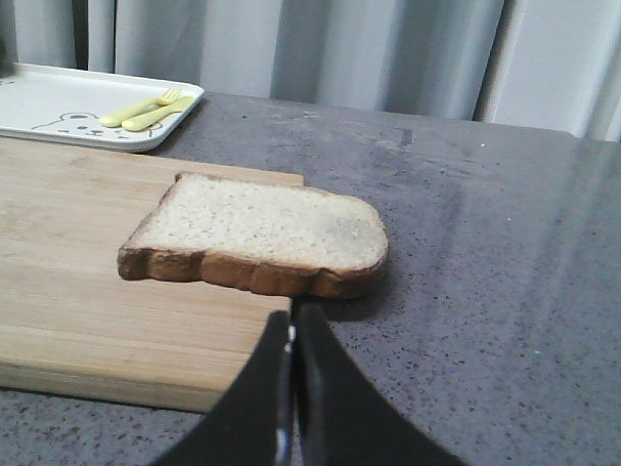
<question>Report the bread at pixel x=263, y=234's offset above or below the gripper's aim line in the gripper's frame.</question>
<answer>down 4.0 cm</answer>
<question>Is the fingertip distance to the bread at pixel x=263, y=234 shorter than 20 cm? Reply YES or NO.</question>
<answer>YES</answer>
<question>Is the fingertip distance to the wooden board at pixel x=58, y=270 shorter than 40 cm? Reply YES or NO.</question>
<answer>YES</answer>
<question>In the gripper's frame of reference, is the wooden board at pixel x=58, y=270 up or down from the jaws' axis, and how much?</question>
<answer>down 4.9 cm</answer>
